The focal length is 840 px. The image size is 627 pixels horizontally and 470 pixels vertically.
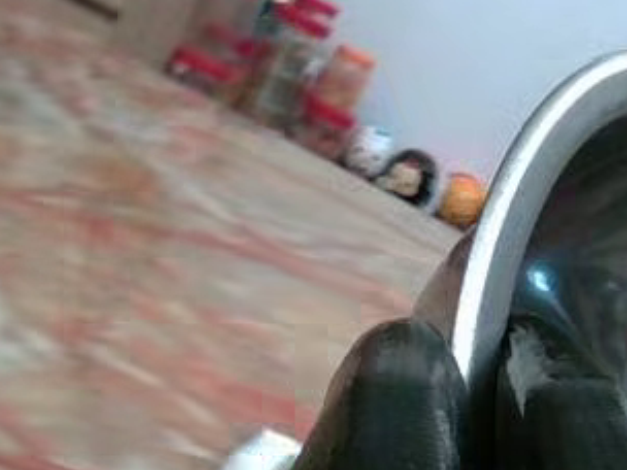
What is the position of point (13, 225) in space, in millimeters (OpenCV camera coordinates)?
(-156, -4, 456)

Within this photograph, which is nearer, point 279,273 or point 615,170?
point 615,170

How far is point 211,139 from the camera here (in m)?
0.837

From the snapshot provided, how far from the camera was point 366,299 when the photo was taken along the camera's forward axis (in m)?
0.605

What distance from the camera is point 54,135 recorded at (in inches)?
24.51

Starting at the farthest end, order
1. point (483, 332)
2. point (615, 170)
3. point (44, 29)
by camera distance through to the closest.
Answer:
1. point (44, 29)
2. point (615, 170)
3. point (483, 332)

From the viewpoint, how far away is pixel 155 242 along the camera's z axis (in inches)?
20.57

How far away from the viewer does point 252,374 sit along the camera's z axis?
421 mm

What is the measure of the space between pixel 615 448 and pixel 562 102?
5.6 cm

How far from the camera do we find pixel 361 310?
0.582 m

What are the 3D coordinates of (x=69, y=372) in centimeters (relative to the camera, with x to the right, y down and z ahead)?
(-10.0, 5.7, 35.3)

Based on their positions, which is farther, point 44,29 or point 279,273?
point 44,29

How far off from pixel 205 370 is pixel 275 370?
0.047 m

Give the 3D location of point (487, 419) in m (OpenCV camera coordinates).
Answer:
(0.018, 0.019, 0.084)

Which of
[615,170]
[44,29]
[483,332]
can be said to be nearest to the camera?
[483,332]

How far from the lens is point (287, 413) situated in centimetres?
39.9

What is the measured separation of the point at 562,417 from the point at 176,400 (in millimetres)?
314

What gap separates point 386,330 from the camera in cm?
8.3

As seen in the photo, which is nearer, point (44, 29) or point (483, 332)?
point (483, 332)

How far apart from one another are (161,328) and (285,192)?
0.369m

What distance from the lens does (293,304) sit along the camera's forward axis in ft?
1.749

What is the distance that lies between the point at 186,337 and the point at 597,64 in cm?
33.8

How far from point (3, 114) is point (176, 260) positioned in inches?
7.65
